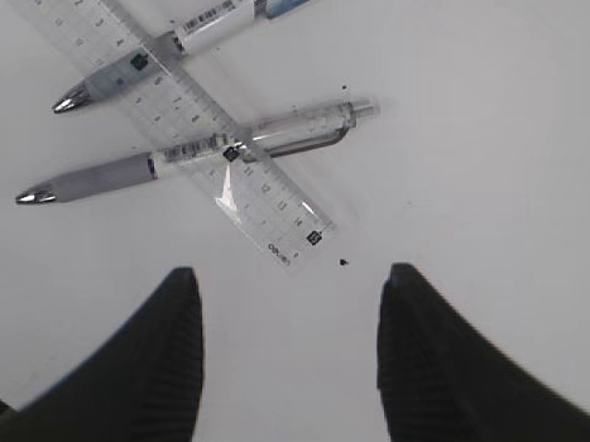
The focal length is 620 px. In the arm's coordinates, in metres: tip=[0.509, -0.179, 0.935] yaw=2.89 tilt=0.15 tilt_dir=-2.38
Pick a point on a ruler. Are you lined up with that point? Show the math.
Ruler: pixel (168, 101)
Spot straight below the gripper: (254, 115)
Offset right in the picture ≈ -0.033 m
Offset up in the picture ≈ 0.008 m
Picture right, in the arm's axes = (cos(yaw), sin(yaw)) = (cos(2.89), sin(2.89)) = (-0.969, 0.249)
Picture up, in the arm's axes = (-sin(yaw), cos(yaw)) = (-0.249, -0.969)
Move = offset right × picture right + offset up × picture up = -0.033 × (-0.969, 0.249) + 0.008 × (-0.249, -0.969) = (0.030, -0.016) m
Goal = tip + move = (0.509, -0.179) + (0.030, -0.016) = (0.539, -0.195) m
Length of the move = √(0.030² + (-0.016)²) = 0.034 m
Lined up (within 0.02 m)? 0.034 ≥ 0.02, so no
